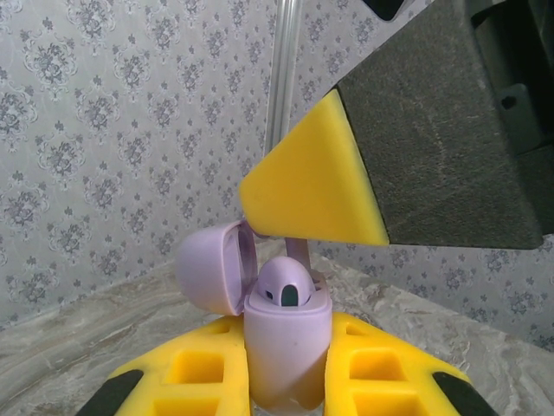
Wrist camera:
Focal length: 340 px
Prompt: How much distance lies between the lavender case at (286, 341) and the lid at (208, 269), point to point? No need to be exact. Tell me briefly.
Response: Roughly 2 centimeters.

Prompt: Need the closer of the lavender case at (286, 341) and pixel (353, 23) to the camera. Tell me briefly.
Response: The lavender case at (286, 341) is closer.

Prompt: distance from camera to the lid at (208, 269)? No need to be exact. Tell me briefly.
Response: Around 8 centimeters.

